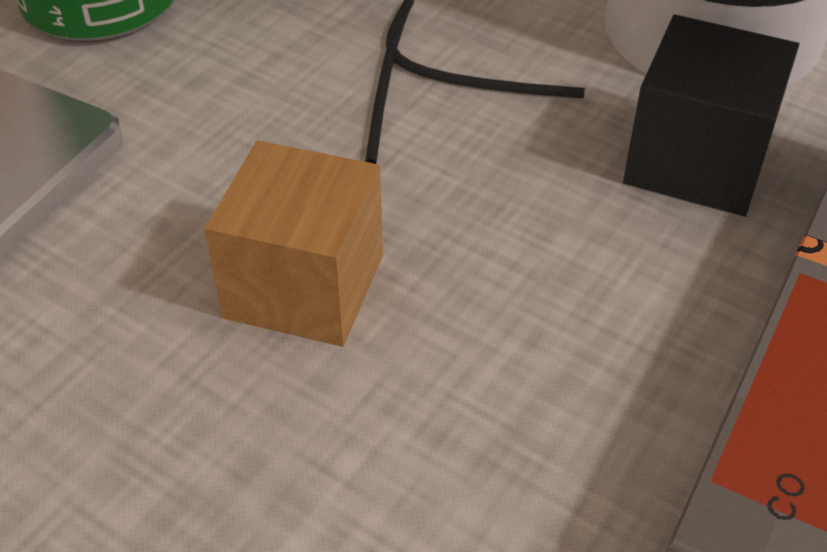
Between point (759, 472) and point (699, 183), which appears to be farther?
point (699, 183)

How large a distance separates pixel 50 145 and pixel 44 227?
31mm

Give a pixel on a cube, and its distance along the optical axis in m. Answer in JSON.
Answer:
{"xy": [297, 241], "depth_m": 0.319}

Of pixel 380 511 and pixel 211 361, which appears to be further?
pixel 211 361

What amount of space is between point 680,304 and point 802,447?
0.281ft

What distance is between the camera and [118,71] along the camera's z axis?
1.439 feet

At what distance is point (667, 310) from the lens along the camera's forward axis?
0.35m

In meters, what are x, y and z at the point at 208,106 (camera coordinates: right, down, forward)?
(-0.078, -0.064, 0.424)

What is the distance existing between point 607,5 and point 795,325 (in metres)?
0.20

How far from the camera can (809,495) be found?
0.27 m

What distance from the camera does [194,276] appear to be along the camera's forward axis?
0.36 metres

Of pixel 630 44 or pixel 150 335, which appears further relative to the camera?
pixel 630 44

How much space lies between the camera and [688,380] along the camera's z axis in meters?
0.34

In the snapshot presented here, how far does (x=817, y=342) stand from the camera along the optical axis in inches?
11.86

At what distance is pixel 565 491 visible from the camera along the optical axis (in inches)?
12.23

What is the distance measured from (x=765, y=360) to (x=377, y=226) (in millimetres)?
126

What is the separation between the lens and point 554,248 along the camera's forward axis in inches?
14.69

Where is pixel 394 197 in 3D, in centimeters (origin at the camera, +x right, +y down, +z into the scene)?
(-0.7, -2.8, 39.0)
